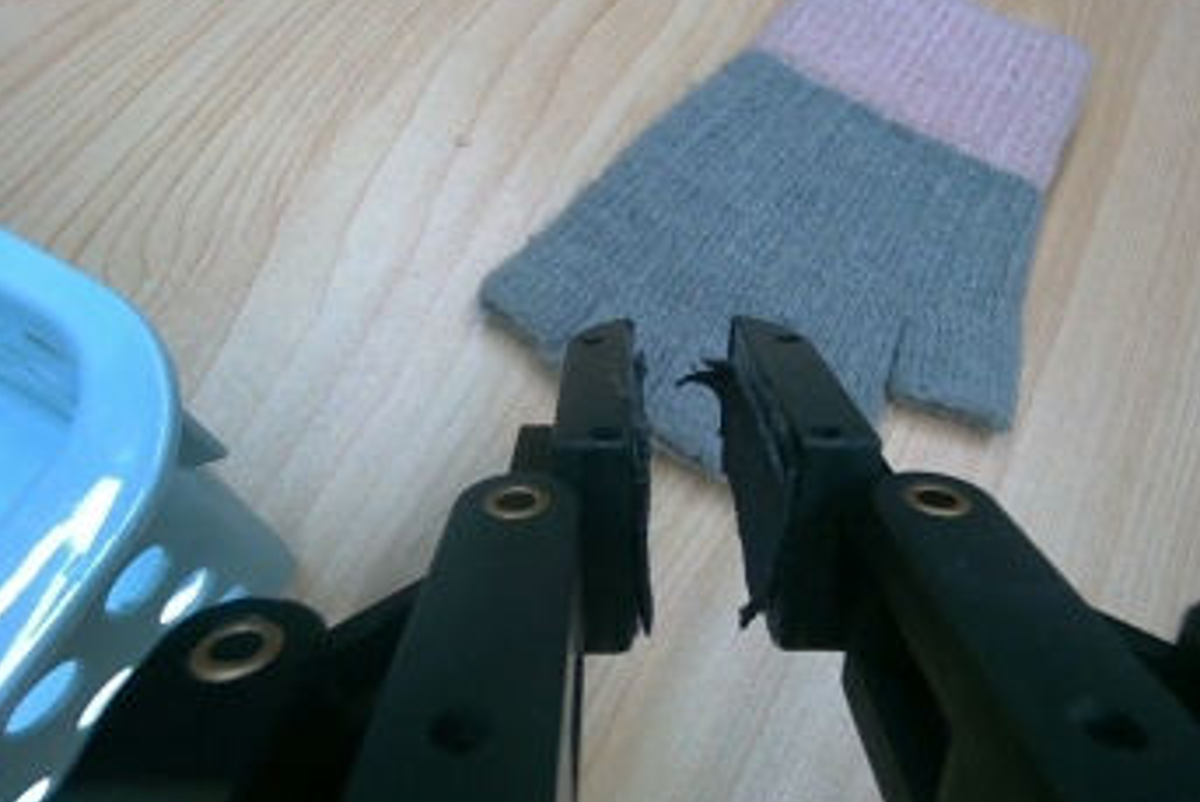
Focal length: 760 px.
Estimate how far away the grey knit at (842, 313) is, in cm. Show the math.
True size ≈ 10.9 cm
Edges: (586, 190), (1012, 395)
Size in pixels = √((1012 − 586)² + (395 − 190)²) = 473 px
Depth = focal length × true size / size in pixels = 760 × 10.9 / 473 = 17.5 cm
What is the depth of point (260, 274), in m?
0.170
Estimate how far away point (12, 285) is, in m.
0.073
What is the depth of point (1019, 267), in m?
0.182
